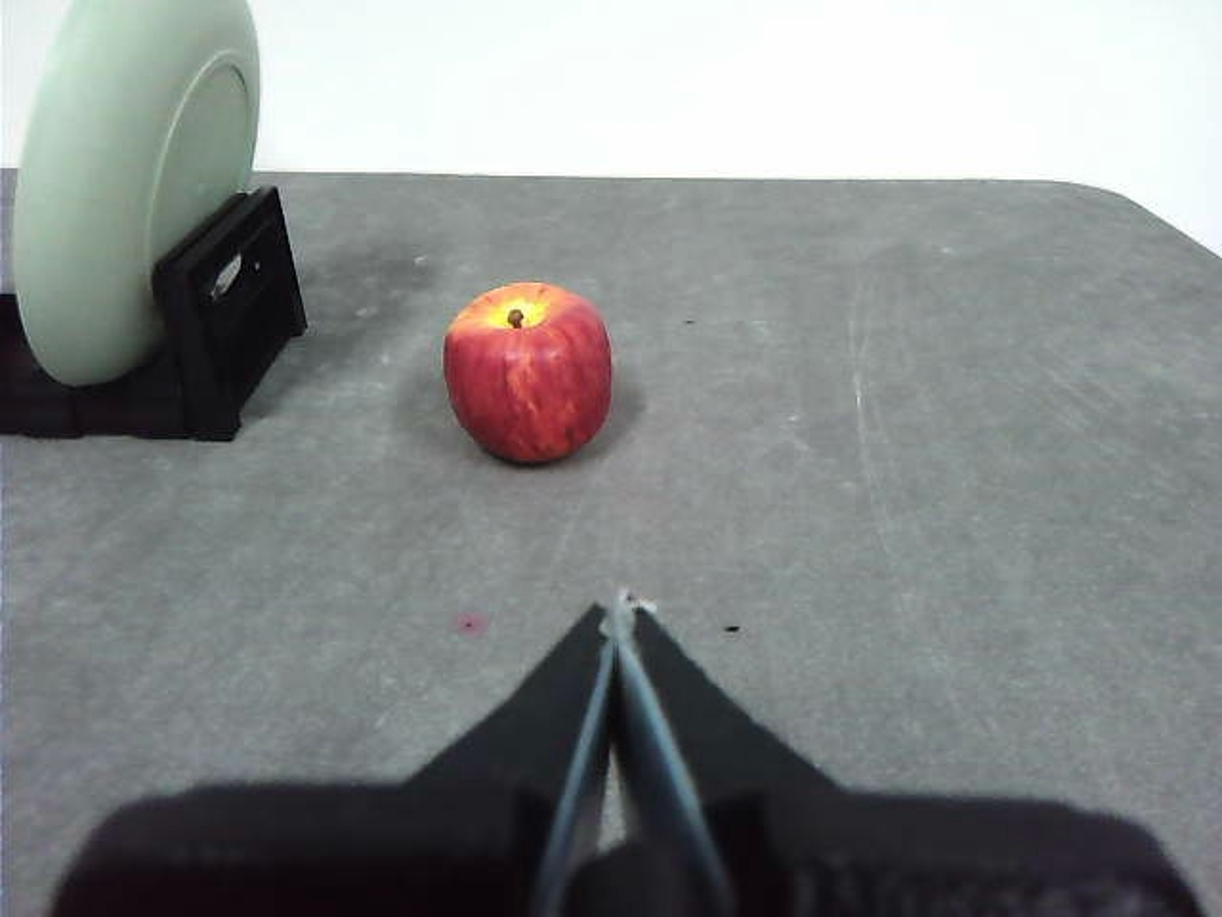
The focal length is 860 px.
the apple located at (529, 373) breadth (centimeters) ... 6.8
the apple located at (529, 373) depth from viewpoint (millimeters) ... 334
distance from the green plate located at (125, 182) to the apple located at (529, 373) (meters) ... 0.158
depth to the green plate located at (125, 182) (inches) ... 12.2
